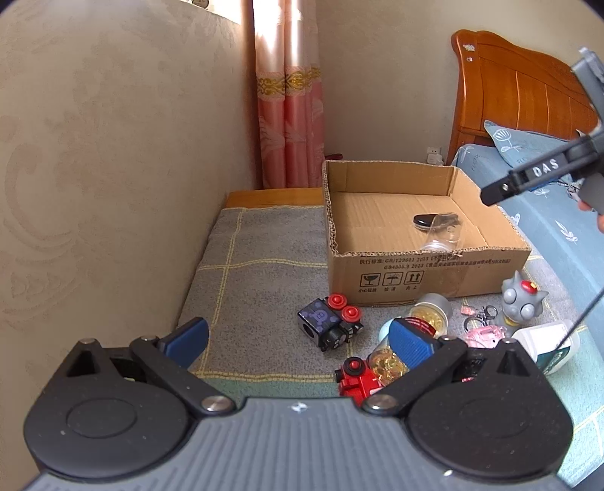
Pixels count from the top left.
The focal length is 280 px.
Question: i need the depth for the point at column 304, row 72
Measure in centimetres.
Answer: Approx. 59cm

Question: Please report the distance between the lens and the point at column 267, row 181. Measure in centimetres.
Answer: Approx. 79cm

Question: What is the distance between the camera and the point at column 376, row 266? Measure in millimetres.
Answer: Approx. 263mm

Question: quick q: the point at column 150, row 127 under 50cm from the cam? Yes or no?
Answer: Yes

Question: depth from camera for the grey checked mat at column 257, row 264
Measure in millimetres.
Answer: Approx. 355mm

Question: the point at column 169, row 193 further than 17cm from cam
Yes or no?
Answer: Yes

